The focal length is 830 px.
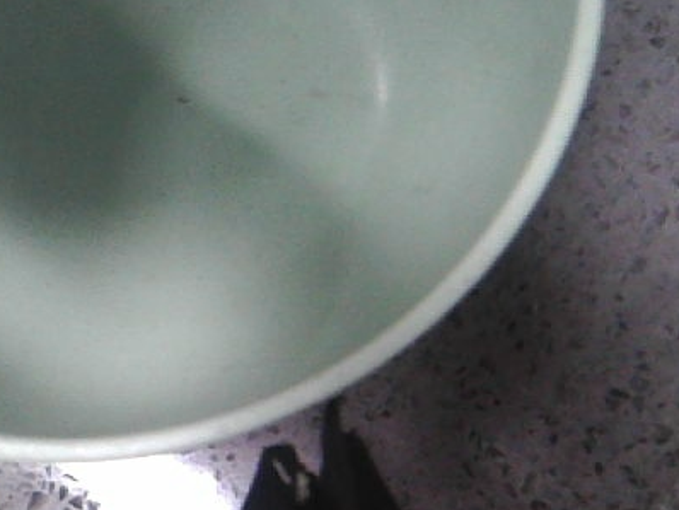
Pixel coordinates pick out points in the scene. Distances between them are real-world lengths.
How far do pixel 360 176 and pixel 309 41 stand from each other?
0.03 metres

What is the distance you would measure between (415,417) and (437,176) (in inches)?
1.68

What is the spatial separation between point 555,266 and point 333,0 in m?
0.07

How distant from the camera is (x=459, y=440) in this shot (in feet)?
0.48

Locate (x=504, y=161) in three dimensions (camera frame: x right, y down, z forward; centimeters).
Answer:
(2.1, -1.2, 11.0)

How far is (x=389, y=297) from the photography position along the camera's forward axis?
116 mm

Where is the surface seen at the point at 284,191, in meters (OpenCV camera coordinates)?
(-0.010, -0.012, 0.156)

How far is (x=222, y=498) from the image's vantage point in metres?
0.14

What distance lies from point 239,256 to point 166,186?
0.064 feet

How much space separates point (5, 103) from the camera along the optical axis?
161 millimetres

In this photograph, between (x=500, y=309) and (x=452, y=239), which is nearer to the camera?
(x=452, y=239)

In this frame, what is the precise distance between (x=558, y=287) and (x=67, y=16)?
4.22 inches

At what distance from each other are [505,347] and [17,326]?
0.279ft

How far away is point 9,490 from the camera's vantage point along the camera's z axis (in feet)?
0.48

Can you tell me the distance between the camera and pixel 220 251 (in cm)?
15.2

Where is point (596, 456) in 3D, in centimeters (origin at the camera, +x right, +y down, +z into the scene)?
(4.4, 3.5, 14.4)

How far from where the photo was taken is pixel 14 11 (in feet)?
0.54

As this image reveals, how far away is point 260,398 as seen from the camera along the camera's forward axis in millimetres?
98

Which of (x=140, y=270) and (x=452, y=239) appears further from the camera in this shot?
(x=140, y=270)

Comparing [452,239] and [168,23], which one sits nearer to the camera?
[452,239]

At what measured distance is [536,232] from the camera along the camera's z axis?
6.05 inches
